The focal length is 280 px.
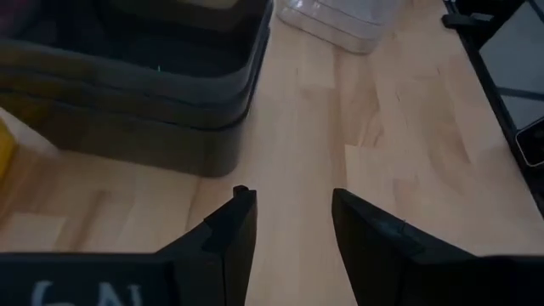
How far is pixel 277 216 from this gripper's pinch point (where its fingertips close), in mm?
131

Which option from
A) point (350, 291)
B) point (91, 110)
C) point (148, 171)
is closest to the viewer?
point (91, 110)

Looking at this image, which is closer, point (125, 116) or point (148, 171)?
point (125, 116)

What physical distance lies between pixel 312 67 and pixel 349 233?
0.287 metres

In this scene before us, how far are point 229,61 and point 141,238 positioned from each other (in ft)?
0.618

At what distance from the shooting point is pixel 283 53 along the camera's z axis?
13.68 inches

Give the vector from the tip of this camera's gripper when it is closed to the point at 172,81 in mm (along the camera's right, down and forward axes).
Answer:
(-63, -58, 34)

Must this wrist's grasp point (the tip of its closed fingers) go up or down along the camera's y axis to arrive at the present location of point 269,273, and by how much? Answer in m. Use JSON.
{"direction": "down", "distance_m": 0.072}

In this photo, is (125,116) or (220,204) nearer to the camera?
(125,116)

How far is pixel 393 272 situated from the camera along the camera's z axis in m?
0.064

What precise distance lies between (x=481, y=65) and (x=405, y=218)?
11.39 inches

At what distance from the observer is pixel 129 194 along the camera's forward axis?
23.1 centimetres

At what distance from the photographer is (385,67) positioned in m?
0.359

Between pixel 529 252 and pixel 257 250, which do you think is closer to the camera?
pixel 257 250

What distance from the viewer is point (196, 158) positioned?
0.216 meters

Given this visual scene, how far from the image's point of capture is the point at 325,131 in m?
0.292

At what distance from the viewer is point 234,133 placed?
0.621 ft

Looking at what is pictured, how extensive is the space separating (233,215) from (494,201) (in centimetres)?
30.5

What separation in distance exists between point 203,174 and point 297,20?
249 mm

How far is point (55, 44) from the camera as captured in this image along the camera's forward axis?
9.64 inches

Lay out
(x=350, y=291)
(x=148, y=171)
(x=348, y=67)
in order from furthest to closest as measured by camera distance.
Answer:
(x=348, y=67) → (x=148, y=171) → (x=350, y=291)

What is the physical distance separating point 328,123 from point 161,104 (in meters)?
0.185

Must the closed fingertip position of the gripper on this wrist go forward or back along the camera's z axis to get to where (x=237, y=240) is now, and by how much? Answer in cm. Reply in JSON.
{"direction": "back", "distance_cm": 4.0}

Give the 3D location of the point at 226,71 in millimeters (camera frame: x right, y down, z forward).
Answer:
(-51, -91, 298)

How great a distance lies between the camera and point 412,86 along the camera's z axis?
1.139 feet

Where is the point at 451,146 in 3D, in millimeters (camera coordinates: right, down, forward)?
(198, -10, 304)

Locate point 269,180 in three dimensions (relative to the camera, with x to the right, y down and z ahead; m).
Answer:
(-0.005, 0.023, 0.254)
